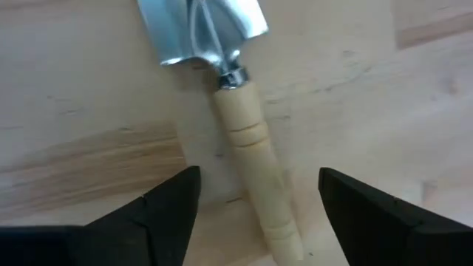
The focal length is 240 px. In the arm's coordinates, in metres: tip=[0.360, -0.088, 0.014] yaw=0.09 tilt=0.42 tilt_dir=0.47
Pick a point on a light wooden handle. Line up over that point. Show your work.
Light wooden handle: at (254, 170)
Spot straight below the gripper: (256, 173)
Offset right in the image ≈ -0.001 m
Offset up in the image ≈ 0.002 m
Image right, in the arm's axes = (cos(yaw), sin(yaw)) = (cos(0.09), sin(0.09)) = (0.996, 0.090)
Image up, in the arm's axes = (-sin(yaw), cos(yaw)) = (-0.090, 0.996)
Move = offset right * image right + offset up * image up = -0.001 * (0.996, 0.090) + 0.002 * (-0.090, 0.996) = (-0.001, 0.002) m
Goal = tip + move = (0.360, -0.088) + (-0.001, 0.002) = (0.359, -0.086) m
Length of the move = sqrt((-0.001)^2 + 0.002^2) = 0.002 m
Lined up before the move (within 0.02 m)? 0.002 < 0.02, so yes
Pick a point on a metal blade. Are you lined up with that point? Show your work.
Metal blade: at (203, 29)
Spot straight below the gripper: (256, 173)
Offset right in the image ≈ -0.021 m
Offset up in the image ≈ 0.065 m
Image right, in the arm's axes = (cos(yaw), sin(yaw)) = (cos(0.09), sin(0.09)) = (0.996, 0.090)
Image up, in the arm's axes = (-sin(yaw), cos(yaw)) = (-0.090, 0.996)
Move = offset right * image right + offset up * image up = -0.021 * (0.996, 0.090) + 0.065 * (-0.090, 0.996) = (-0.027, 0.063) m
Goal = tip + move = (0.360, -0.088) + (-0.027, 0.063) = (0.333, -0.025) m
Length of the move = sqrt((-0.027)^2 + 0.063^2) = 0.069 m
Lined up (within 0.02 m)? 0.069 >= 0.02, so no
